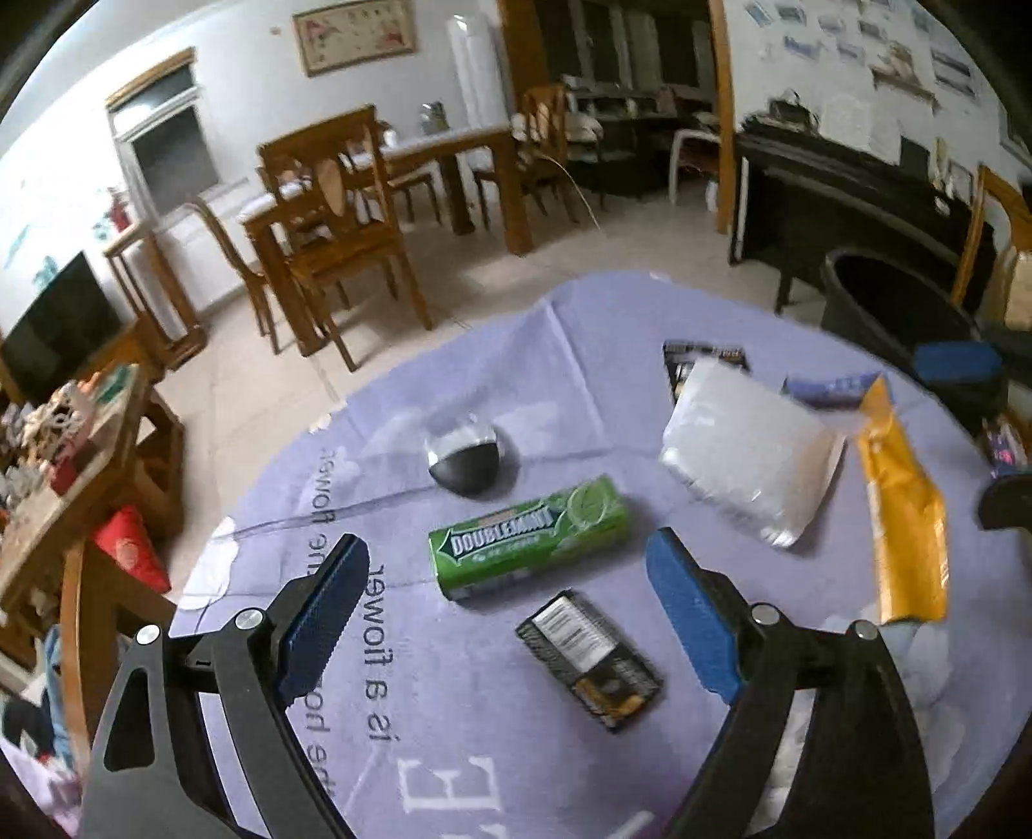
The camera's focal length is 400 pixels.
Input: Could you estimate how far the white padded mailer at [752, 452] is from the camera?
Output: 160 mm
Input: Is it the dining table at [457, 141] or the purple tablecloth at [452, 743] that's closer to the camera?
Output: The purple tablecloth
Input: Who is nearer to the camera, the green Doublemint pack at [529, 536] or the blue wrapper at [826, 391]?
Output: The green Doublemint pack
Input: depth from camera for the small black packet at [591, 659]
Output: 131 mm
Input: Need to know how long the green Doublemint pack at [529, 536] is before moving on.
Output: 81 mm
